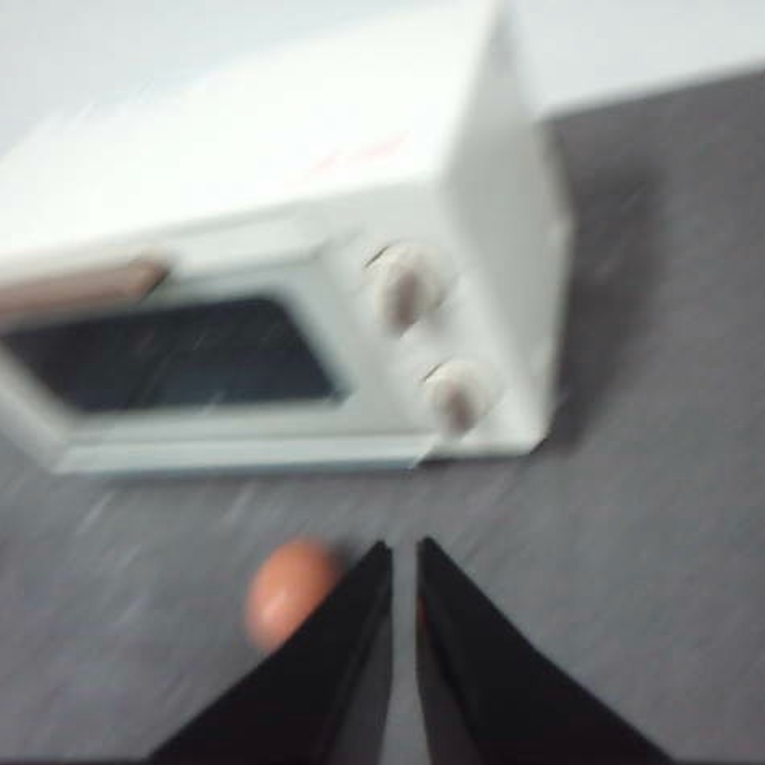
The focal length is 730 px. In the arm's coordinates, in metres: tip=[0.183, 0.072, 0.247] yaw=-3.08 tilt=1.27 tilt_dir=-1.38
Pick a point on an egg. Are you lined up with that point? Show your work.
Egg: at (292, 592)
Where the gripper would land if it went straight down: below the picture
Error right in the picture ≈ -0.137 m
Error up in the picture ≈ 0.146 m
Picture right, in the arm's axes = (cos(yaw), sin(yaw)) = (cos(-3.08), sin(-3.08)) = (-0.998, -0.062)
Picture up, in the arm's axes = (-sin(yaw), cos(yaw)) = (0.062, -0.998)
Move = error right × picture right + error up × picture up = -0.137 × (-0.998, -0.062) + 0.146 × (0.062, -0.998) = (0.146, -0.137) m
Target = tip + move = (0.183, 0.072) + (0.146, -0.137) = (0.329, -0.065) m
Length of the move = √(0.146² + (-0.137)²) = 0.200 m
Lined up (within 0.02 m)? 0.200 ≥ 0.02, so no
